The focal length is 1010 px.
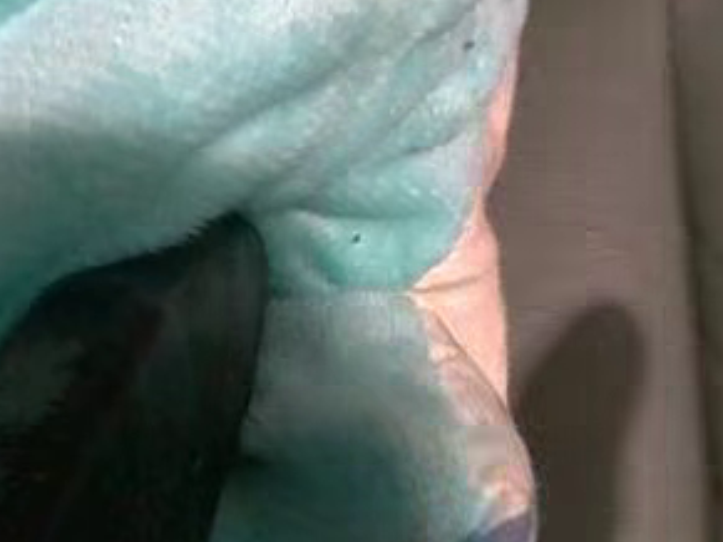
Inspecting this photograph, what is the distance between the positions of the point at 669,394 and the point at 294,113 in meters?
0.123

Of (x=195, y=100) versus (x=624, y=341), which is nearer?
(x=195, y=100)

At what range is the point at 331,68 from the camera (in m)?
0.086

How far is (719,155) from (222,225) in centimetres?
13.9

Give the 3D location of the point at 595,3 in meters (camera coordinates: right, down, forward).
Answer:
(0.050, -0.057, 0.210)

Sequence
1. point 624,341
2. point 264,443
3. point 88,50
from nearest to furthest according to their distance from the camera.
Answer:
point 88,50 < point 264,443 < point 624,341

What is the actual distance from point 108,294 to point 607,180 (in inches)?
5.31

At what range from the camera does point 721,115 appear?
0.204 m

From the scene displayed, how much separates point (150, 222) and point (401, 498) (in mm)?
32

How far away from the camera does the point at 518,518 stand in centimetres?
9.3

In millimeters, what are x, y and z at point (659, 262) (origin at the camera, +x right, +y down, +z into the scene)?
(57, -1, 191)

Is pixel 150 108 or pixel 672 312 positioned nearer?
pixel 150 108

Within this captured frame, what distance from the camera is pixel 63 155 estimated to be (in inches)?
3.02

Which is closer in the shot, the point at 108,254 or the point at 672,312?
the point at 108,254

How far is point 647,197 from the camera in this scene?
0.195 metres

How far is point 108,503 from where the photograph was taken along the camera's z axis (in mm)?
70

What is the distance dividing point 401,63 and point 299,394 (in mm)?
33

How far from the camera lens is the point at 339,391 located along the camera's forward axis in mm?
98

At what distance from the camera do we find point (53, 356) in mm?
74

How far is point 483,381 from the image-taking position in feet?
0.330

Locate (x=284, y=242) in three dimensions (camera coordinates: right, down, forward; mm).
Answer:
(-7, -3, 102)

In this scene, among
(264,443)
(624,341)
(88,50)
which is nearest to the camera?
(88,50)

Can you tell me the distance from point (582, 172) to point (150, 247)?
125 mm
